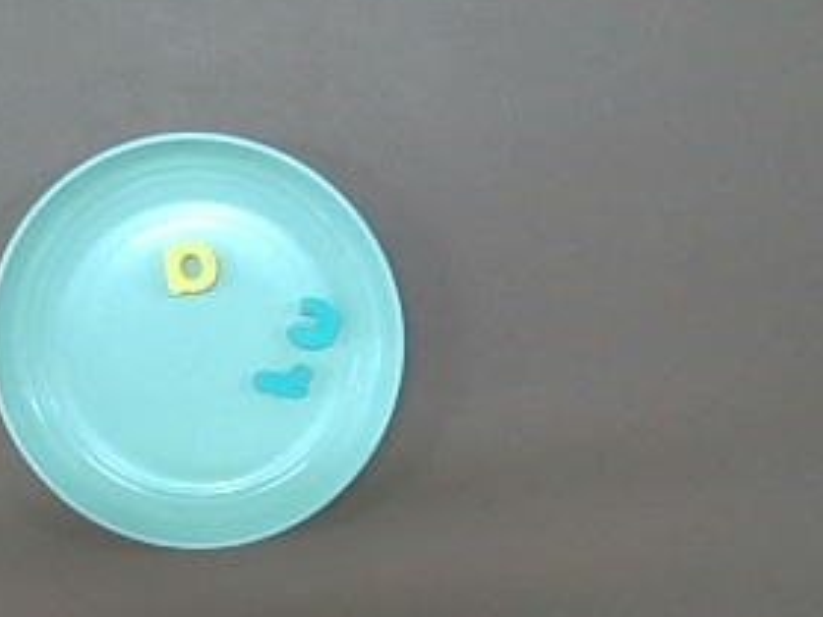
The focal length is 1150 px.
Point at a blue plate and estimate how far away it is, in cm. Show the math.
Position in the image: (193, 311)
Opposite edges: (196, 134), (196, 547)
Size in the image = 547 - 134 = 413 px
Actual size: about 19.8 cm
Depth = focal length * actual size / size in the image = 1150 * 19.8 / 413 = 55.1 cm
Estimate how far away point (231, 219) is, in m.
0.550
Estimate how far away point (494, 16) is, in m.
0.541
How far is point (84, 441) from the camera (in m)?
0.564
